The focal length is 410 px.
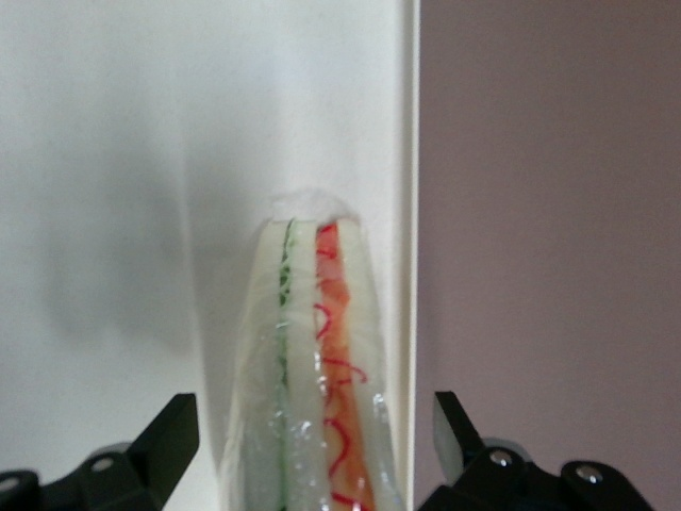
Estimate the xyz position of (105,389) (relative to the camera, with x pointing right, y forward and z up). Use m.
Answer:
(-0.112, 0.191, -0.063)

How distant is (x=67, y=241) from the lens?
187 mm

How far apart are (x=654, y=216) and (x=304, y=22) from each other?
23.3 cm

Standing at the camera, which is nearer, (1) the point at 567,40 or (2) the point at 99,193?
(2) the point at 99,193

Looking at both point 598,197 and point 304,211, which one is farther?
point 598,197

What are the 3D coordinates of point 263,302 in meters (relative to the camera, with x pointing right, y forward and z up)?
(-0.032, 0.161, -0.018)

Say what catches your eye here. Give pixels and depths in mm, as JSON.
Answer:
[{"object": "sandwich", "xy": [314, 373], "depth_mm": 137}]

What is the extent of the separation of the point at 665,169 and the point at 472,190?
0.129 m

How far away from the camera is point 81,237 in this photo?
0.188 metres

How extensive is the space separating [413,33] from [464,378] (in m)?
0.187

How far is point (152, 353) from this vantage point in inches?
7.68

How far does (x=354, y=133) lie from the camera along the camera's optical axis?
0.211m

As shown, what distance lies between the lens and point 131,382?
193 millimetres

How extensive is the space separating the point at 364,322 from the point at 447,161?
109mm

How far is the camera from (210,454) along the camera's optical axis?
0.659ft

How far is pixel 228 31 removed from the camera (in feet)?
0.648

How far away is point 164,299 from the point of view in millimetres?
196
